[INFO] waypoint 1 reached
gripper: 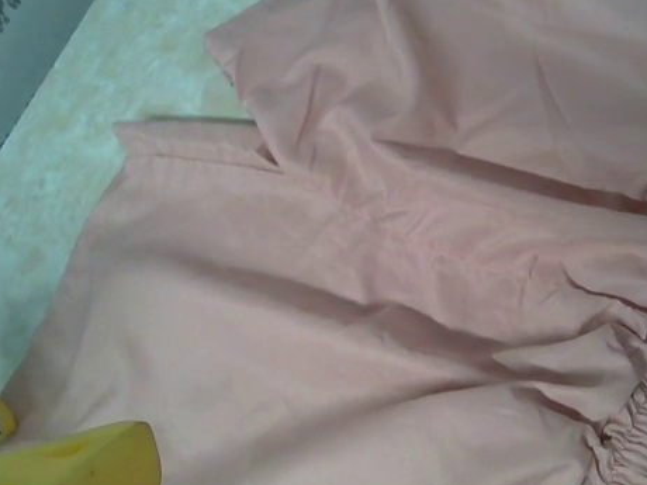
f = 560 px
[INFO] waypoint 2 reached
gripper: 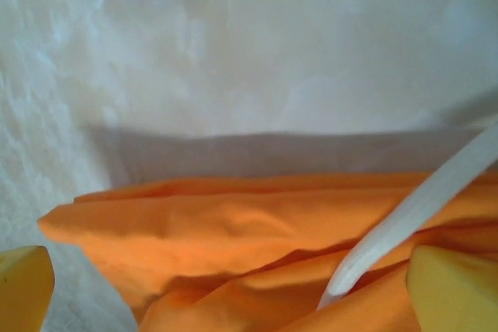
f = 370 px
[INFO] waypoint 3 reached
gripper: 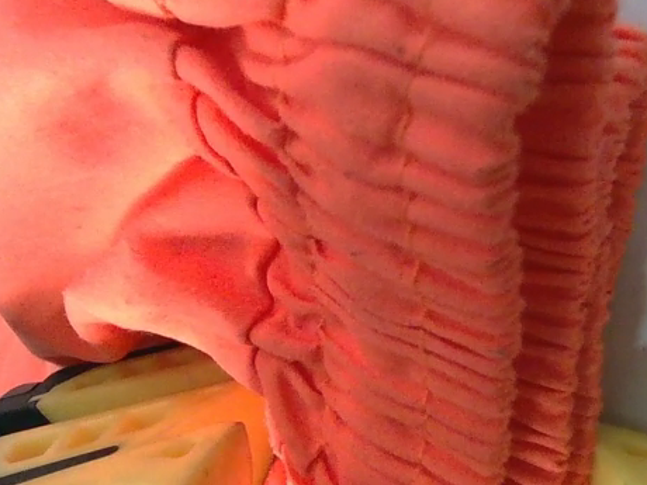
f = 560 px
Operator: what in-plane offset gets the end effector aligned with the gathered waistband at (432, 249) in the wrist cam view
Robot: 0.3 centimeters right and 4.3 centimeters up to line up with the gathered waistband at (432, 249).
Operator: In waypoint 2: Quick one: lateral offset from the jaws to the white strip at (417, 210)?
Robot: Roughly 4.2 centimeters right for the white strip at (417, 210).
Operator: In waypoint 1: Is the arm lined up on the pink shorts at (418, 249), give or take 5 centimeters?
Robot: No
